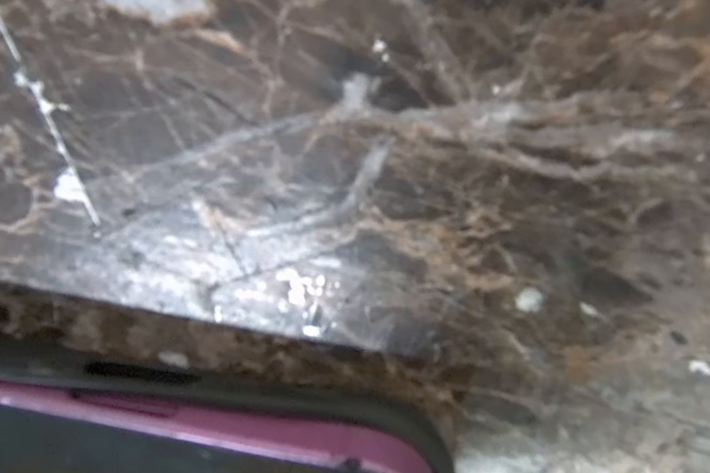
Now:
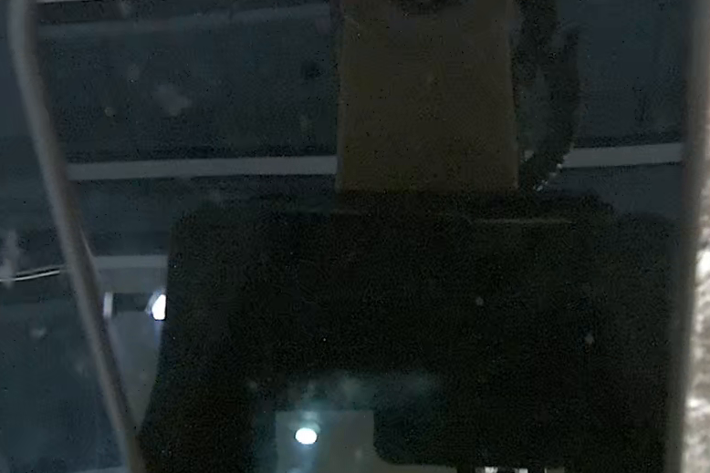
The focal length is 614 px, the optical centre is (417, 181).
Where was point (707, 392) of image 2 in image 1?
out of view
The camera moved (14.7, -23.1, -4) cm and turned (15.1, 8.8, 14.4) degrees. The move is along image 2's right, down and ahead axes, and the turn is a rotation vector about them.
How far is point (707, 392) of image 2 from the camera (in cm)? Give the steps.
In image 1: out of view, so can't triangulate
Estimated depth ~ 12.8 cm
